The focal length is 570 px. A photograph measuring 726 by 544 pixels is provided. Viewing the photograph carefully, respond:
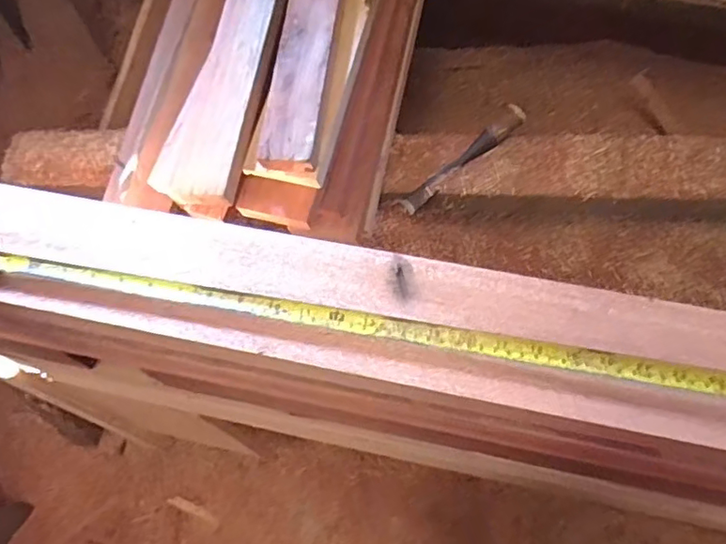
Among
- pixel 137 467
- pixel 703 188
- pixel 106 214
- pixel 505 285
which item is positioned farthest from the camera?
pixel 137 467

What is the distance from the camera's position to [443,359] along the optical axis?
430 millimetres

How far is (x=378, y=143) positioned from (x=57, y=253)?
1.756 feet

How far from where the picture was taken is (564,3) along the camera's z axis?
1198 mm

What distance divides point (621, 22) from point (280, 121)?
0.795 meters

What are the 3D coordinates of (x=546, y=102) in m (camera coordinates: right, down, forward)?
(0.439, -0.405, 1.327)

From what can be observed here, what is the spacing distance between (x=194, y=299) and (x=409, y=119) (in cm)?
123.2

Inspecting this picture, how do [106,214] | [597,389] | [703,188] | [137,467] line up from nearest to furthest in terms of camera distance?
[597,389]
[106,214]
[703,188]
[137,467]

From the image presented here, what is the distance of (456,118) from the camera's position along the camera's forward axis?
1.525 metres

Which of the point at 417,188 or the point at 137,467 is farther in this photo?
the point at 137,467

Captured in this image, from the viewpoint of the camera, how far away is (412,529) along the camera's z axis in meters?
1.296

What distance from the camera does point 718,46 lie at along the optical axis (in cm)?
145.0

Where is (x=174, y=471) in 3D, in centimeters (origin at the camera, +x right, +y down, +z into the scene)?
(-43.0, 45.9, 137.1)

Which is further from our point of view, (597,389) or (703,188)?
(703,188)

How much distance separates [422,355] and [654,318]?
18.3 centimetres

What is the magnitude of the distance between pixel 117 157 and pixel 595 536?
1.273m

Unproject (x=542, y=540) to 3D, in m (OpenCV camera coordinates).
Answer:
(0.411, 0.610, 1.289)

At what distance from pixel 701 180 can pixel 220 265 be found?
0.769 m

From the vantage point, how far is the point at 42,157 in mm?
1048

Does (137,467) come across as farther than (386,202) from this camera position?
Yes

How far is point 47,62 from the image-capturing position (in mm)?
1713

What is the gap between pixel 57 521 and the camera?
1.277 metres

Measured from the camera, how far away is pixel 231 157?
0.784 meters
